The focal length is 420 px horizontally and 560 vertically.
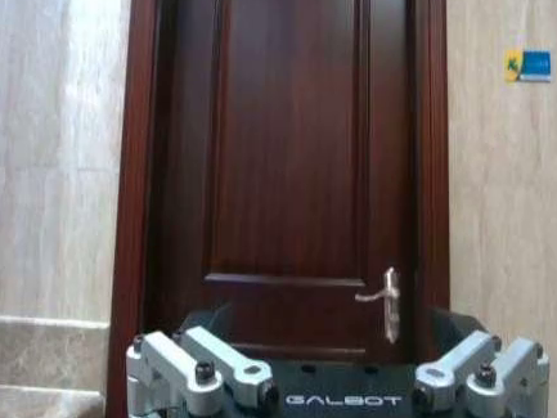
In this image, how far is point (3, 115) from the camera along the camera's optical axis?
3.650 feet

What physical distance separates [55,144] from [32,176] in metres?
0.081

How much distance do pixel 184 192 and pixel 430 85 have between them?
684 millimetres

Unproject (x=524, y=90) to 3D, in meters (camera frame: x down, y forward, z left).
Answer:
(-0.230, 1.024, -0.637)

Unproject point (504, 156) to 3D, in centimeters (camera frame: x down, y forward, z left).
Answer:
(-10.0, 101.3, -57.5)

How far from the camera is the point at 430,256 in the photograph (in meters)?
0.993

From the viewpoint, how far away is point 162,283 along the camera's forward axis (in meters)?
1.127

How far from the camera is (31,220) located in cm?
108.3

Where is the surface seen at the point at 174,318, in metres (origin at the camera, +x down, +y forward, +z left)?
(0.211, 1.125, 0.268)

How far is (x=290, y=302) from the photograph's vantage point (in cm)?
111.7

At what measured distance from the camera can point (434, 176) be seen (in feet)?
3.309

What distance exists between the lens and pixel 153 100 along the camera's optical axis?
42.58 inches

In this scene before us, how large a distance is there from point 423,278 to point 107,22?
3.117 feet

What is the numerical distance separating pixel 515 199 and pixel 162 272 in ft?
2.991

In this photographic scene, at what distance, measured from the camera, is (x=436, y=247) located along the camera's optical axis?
0.990 m

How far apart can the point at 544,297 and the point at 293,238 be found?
63.4 centimetres

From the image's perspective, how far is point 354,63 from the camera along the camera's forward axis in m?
1.165

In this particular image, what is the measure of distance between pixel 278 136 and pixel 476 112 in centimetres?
52.6
